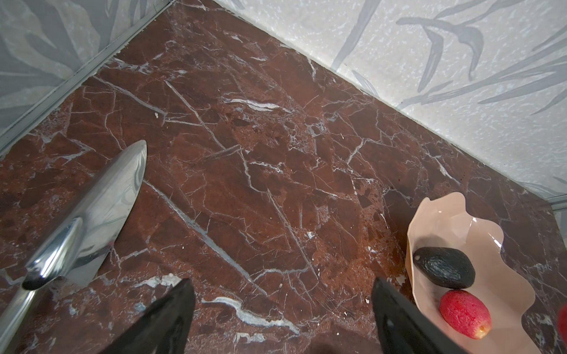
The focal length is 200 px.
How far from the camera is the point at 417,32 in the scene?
1.306ft

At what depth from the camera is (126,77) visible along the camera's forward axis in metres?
0.29

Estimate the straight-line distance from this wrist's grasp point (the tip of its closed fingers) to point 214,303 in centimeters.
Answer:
18.3

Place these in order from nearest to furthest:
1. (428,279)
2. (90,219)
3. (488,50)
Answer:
(90,219) → (428,279) → (488,50)

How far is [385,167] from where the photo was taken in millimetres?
412

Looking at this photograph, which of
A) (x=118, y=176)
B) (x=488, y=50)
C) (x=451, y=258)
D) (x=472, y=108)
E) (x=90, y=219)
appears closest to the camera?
(x=90, y=219)

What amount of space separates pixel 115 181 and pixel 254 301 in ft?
0.70

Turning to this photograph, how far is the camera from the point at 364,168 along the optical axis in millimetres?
391

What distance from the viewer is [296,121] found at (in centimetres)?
37.6

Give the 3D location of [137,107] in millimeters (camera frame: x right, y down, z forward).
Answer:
(-208, -92, 285)

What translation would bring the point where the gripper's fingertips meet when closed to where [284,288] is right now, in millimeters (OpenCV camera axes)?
(3, 88, 170)

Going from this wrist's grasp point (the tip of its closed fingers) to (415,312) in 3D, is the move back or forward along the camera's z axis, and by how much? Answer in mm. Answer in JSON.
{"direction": "back", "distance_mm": 24}

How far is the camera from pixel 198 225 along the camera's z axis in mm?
257

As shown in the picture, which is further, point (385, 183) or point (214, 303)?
point (385, 183)

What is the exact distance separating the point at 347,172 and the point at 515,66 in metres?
0.40

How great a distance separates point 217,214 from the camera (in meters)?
0.27

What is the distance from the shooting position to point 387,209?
1.224 ft

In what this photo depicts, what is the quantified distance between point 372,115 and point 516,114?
1.142 feet

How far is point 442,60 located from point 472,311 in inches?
17.37

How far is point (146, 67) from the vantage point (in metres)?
0.31

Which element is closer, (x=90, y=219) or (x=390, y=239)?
(x=90, y=219)

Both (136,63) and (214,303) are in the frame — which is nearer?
(214,303)

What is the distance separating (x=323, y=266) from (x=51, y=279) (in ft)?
0.97

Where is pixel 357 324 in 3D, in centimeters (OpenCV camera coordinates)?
(10.6, 19.5, 28.0)

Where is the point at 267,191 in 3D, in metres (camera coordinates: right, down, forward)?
(-0.023, 0.022, 0.306)

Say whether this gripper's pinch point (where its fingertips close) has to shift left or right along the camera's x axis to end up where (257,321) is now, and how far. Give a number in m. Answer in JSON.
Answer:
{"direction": "left", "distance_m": 0.030}

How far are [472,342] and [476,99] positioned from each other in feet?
1.54
